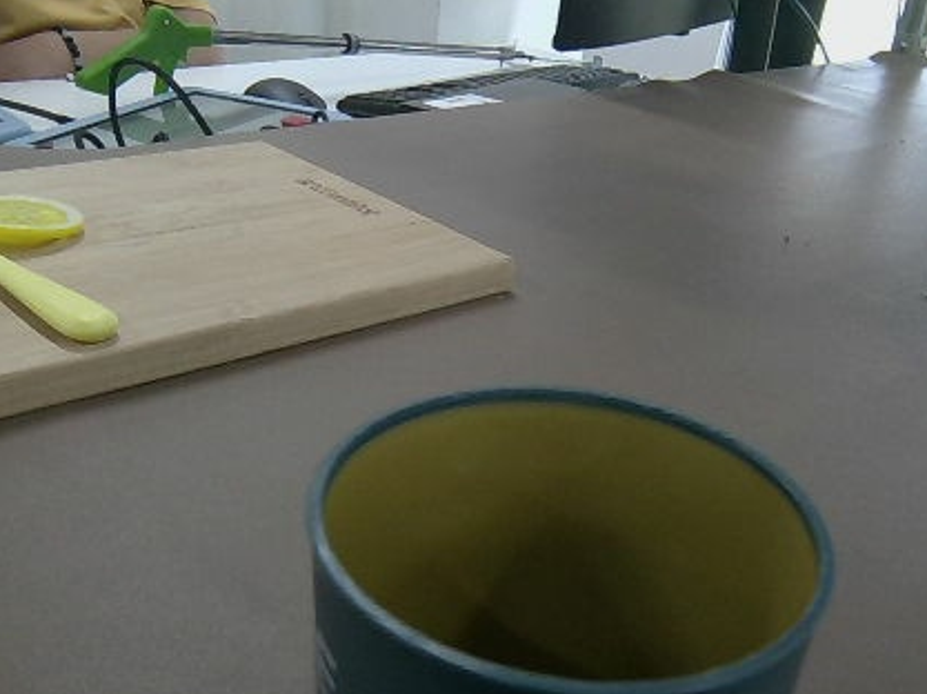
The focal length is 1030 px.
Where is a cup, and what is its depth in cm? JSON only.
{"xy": [574, 586], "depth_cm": 20.5}
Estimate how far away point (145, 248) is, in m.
0.47
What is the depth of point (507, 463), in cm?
19.6
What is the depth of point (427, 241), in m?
0.51
